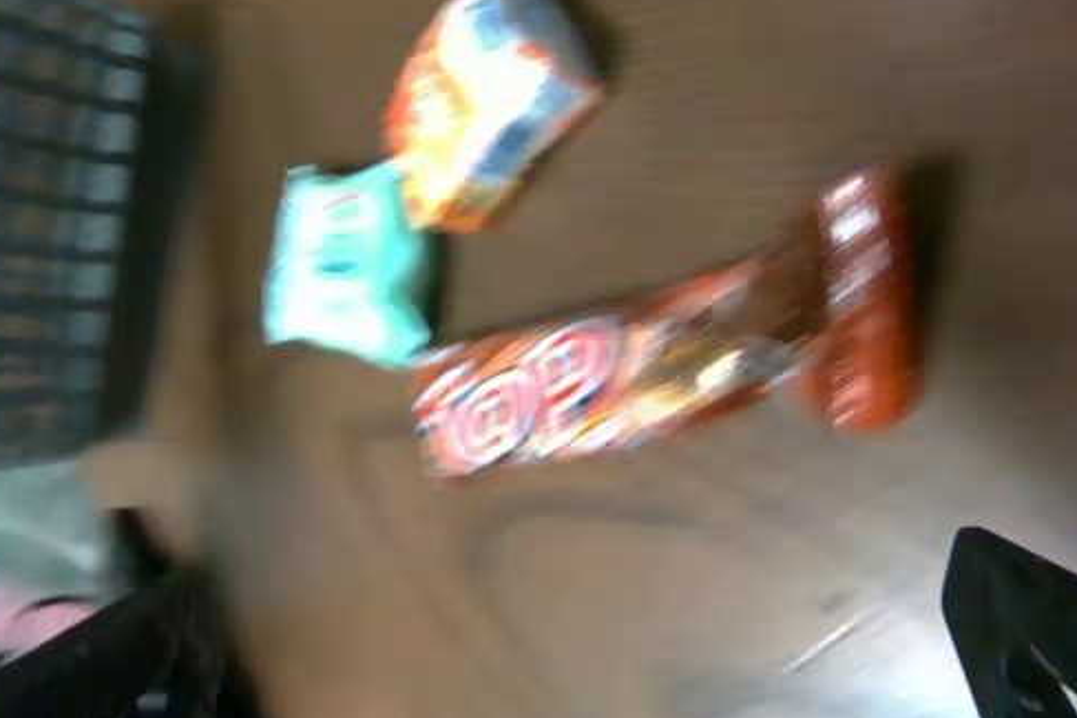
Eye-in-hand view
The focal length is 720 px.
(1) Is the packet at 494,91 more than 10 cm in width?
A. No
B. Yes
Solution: A
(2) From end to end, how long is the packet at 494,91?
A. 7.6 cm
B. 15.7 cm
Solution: A
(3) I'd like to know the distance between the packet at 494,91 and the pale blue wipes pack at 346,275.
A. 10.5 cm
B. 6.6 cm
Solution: A
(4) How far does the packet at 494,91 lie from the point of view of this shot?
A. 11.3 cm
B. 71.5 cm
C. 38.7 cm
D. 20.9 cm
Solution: D
